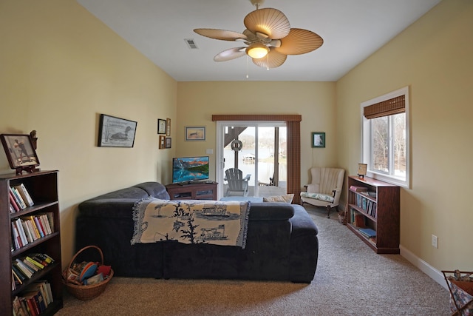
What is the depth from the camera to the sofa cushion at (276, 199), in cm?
275.8
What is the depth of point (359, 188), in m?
3.70
